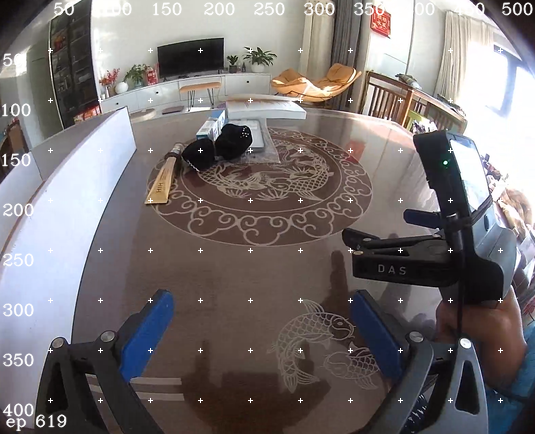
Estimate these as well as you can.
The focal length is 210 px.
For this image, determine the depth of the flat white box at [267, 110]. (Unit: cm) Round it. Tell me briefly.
Close to 49 cm.
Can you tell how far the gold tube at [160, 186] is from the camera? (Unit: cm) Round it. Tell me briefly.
It's 26 cm away.
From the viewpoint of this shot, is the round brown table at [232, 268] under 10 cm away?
no
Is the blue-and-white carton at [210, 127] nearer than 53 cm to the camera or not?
yes
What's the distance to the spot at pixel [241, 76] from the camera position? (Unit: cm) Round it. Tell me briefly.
Maybe 226 cm.
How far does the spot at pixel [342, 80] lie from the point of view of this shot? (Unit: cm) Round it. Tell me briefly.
Depth: 171 cm.
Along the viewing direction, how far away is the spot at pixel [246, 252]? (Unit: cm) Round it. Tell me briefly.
21 cm or so.
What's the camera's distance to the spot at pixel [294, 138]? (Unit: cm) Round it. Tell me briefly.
Depth: 42 cm.
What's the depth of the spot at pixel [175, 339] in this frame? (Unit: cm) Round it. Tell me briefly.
I'd estimate 14 cm.
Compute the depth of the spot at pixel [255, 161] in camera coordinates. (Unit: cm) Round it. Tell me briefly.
The spot at pixel [255, 161] sits about 33 cm away.
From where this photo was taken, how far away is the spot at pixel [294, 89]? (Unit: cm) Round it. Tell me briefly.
Close to 174 cm.
